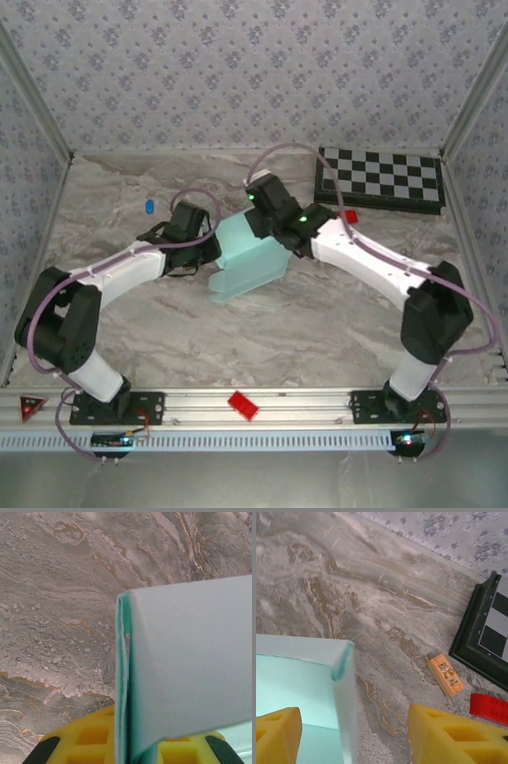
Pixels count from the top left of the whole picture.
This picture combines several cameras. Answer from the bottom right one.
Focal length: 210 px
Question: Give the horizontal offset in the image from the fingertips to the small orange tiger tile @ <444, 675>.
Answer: Right 13.8 cm

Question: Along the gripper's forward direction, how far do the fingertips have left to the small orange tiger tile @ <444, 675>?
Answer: 18.4 cm

